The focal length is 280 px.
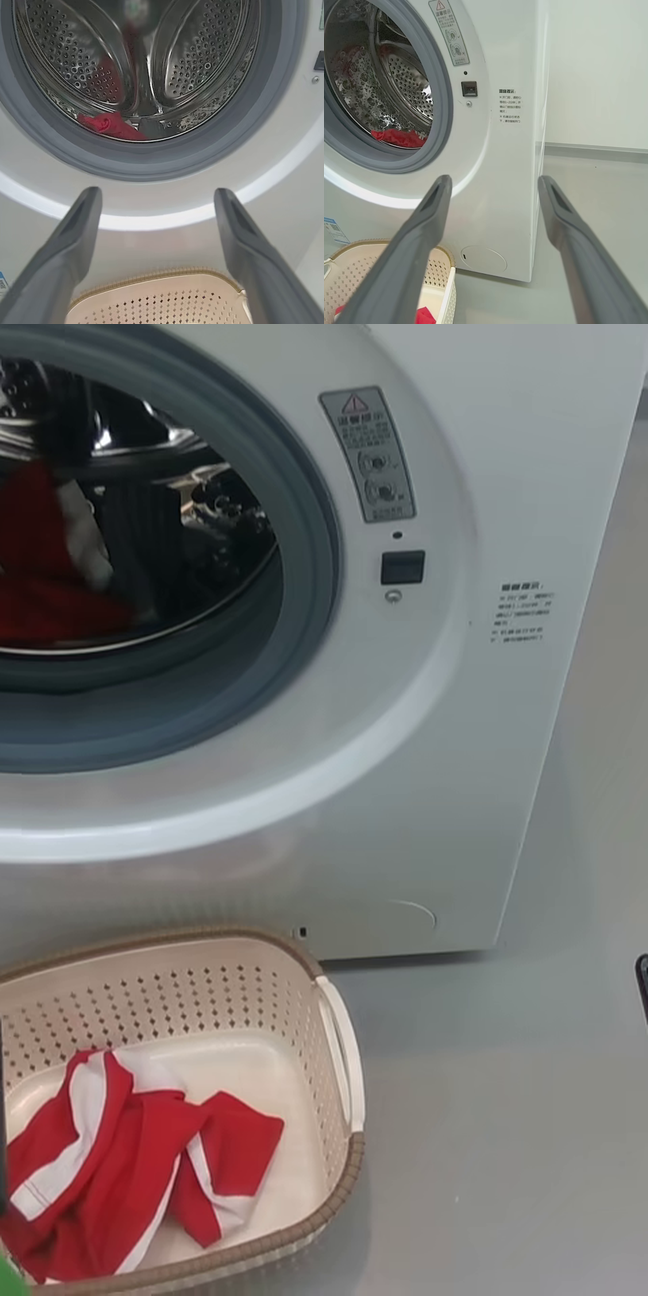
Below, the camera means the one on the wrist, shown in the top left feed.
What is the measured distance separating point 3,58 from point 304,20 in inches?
12.45

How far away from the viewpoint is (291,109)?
0.353 m

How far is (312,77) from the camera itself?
1.080 feet

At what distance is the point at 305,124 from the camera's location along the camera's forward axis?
14.29 inches

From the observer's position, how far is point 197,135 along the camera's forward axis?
375 millimetres

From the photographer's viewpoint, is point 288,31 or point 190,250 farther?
point 190,250

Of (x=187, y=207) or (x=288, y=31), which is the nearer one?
(x=288, y=31)

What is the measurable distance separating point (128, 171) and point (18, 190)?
144mm

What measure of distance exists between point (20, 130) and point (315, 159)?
0.386 meters

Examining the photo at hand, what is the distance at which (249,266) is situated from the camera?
0.245 feet

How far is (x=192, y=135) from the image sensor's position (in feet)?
1.241

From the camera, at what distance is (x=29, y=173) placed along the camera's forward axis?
364 mm

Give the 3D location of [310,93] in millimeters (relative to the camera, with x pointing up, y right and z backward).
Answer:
(83, 182, -341)

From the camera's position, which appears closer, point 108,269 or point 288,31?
point 288,31

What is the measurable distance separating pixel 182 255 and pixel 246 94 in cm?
26.6

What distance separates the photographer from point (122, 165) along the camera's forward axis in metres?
0.382

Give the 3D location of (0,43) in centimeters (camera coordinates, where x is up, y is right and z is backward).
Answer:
(12.0, -16.3, -28.5)

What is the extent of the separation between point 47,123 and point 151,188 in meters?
0.163

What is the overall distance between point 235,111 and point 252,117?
22 mm

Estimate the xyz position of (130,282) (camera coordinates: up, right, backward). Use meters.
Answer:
(-0.202, -0.051, -0.470)

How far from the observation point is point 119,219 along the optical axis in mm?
419
